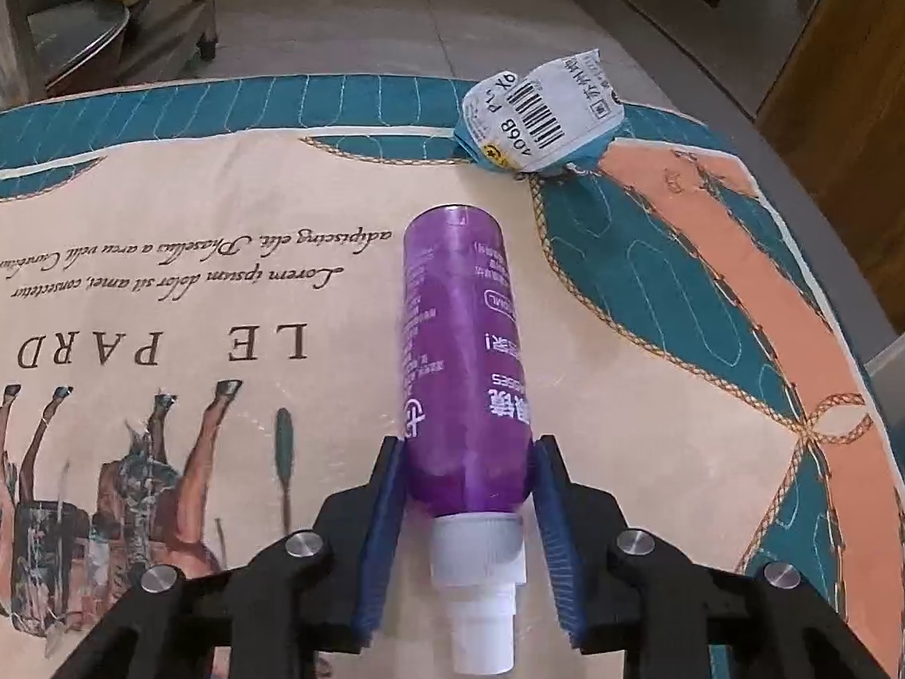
Please check if the purple bottle at (x=464, y=418)'s width goes beyond 0.04 meters.

No.

How far is the purple bottle at (x=464, y=418) from me, looking through this camera?

About 0.107 meters from the camera.

